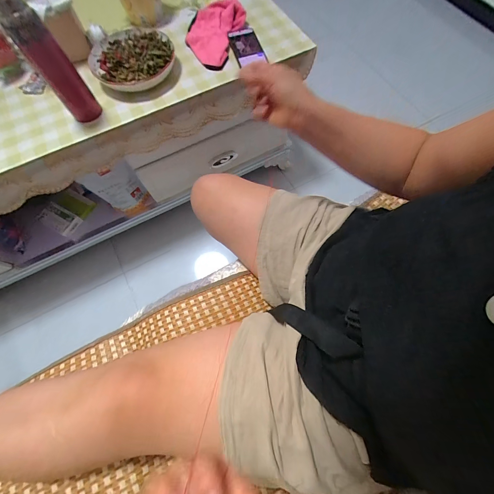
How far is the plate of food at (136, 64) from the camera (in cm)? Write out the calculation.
Edge pixels: (87, 60), (175, 60)
Actual size ≈ 22.5 cm
Size in pixels = 175 − 87 = 88 px
Focal length ≈ 240 px
Distance from the camera = focal length × actual size / size in pixels = 240 × 22.5 / 88 = 61.4 cm
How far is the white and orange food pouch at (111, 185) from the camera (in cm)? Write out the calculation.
Edge pixels: (105, 167), (137, 215)
Actual size ≈ 19.5 cm
Size in pixels = √((137 − 105)² + (215 − 167)²) = 58 px
Distance from the camera = focal length × actual size / size in pixels = 240 × 19.5 / 58 = 80.7 cm
